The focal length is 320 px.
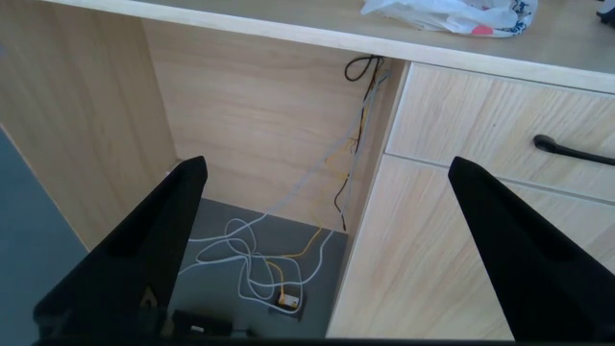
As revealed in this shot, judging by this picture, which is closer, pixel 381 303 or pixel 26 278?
pixel 381 303

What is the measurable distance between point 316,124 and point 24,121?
0.723 m

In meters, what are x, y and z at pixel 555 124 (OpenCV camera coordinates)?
(0.266, -0.053, 0.331)

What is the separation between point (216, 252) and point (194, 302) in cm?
19.4

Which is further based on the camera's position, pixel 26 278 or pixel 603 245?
pixel 26 278

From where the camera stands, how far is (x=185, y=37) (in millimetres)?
943

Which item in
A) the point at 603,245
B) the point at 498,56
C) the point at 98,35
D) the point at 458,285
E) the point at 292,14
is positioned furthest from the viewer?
the point at 98,35

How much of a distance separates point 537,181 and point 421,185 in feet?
0.436

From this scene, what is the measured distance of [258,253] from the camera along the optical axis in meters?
1.210

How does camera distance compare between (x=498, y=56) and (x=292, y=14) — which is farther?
(x=292, y=14)

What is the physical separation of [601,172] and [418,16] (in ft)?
0.884

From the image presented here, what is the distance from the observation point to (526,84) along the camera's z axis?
12.42 inches

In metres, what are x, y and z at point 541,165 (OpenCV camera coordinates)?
(0.276, -0.010, 0.365)

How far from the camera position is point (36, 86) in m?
0.708

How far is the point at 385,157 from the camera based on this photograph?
0.421 meters

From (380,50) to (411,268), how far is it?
38.5 centimetres

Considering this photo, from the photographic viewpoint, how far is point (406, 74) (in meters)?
0.347

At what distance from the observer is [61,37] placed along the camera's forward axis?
739 mm

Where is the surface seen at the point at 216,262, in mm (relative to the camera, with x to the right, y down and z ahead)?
(-324, 327, 1181)

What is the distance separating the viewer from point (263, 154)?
3.758 feet

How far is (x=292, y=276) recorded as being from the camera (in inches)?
45.34

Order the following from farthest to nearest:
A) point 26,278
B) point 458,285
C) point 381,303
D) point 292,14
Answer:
point 26,278
point 381,303
point 458,285
point 292,14

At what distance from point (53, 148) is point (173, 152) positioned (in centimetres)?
47.6
